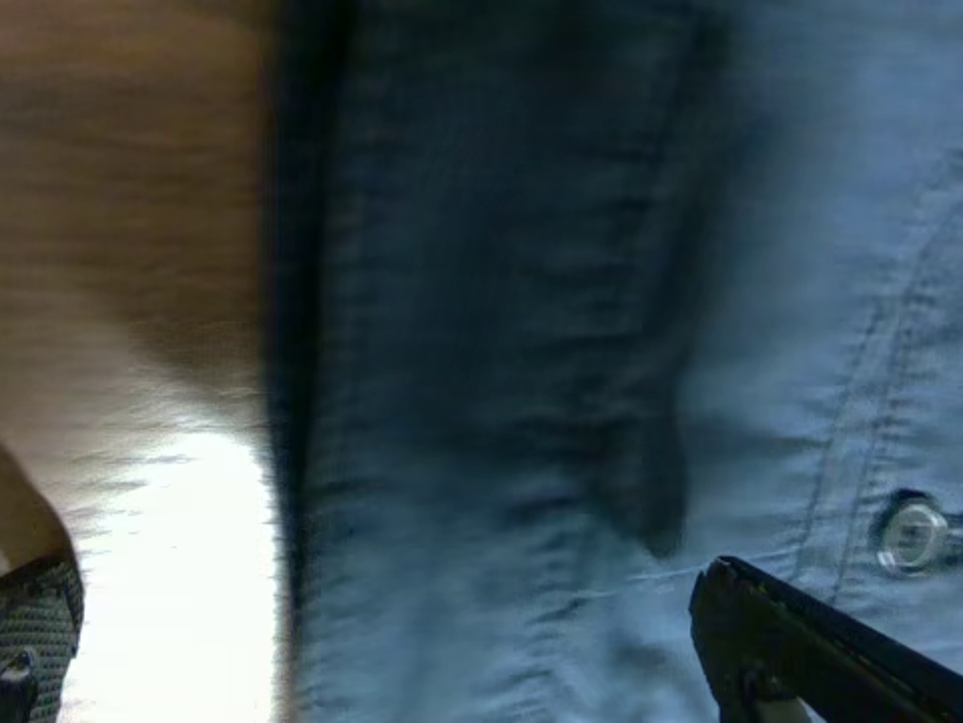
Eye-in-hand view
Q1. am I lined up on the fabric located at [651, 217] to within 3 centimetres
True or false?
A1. False

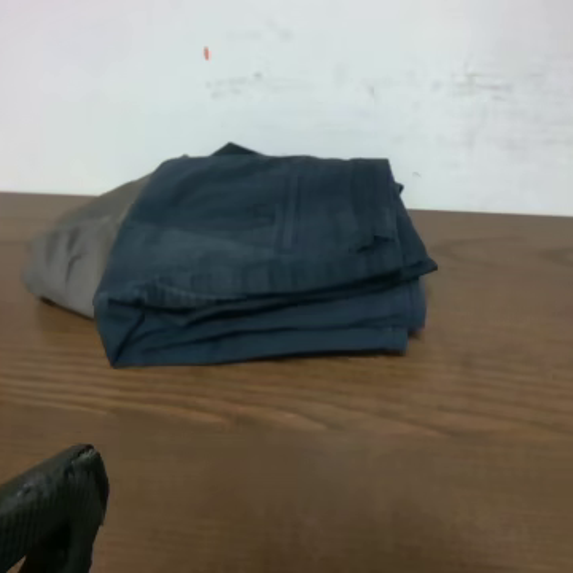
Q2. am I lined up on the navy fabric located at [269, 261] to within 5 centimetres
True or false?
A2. False

